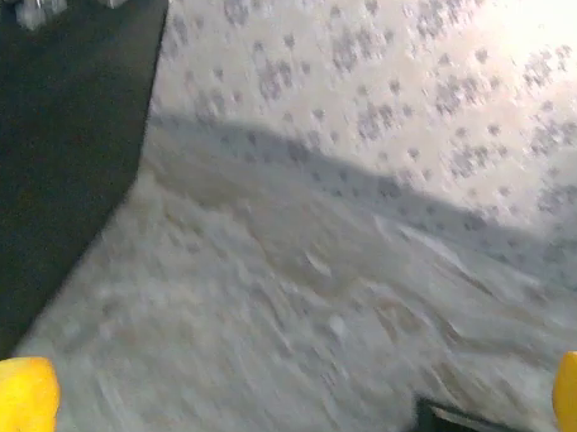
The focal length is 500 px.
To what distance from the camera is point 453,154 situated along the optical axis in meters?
0.54

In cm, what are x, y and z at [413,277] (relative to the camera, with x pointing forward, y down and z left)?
(52.6, 6.5, -13.2)

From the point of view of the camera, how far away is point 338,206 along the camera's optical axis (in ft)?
1.85

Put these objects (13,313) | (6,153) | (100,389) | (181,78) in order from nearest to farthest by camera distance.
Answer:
(6,153) → (13,313) → (100,389) → (181,78)

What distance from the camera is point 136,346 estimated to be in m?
0.38

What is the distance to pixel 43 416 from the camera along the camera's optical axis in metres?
0.09

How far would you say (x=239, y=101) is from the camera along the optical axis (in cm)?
54.6

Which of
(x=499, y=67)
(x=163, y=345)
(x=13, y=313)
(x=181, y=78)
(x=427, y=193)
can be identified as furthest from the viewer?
(x=427, y=193)

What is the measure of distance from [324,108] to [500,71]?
17.9 centimetres

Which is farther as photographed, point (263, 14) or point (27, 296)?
point (263, 14)

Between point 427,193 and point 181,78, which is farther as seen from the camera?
point 427,193

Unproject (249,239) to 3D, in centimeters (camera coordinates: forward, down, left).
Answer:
(48.9, 2.3, 3.8)

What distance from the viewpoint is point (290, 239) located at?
0.51m

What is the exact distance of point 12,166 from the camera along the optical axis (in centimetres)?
21.9

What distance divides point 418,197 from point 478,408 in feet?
0.79

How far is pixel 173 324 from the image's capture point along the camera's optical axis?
40.5 centimetres

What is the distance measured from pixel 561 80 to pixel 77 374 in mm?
492

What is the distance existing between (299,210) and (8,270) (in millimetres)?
318

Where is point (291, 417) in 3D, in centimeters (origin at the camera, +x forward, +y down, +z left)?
(38.6, 15.5, -0.2)

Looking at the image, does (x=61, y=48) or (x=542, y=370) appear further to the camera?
(x=542, y=370)

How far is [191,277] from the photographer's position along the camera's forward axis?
1.439ft

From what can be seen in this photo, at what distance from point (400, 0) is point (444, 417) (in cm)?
35.2

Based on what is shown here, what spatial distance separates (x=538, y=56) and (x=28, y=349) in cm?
49.7
